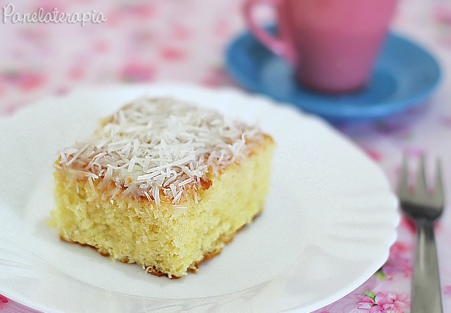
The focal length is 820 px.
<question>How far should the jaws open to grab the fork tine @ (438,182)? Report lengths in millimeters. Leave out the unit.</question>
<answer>4</answer>
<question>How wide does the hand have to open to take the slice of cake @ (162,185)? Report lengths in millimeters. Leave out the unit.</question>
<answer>73</answer>
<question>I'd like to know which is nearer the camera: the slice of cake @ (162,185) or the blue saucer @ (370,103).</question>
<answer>slice of cake</answer>
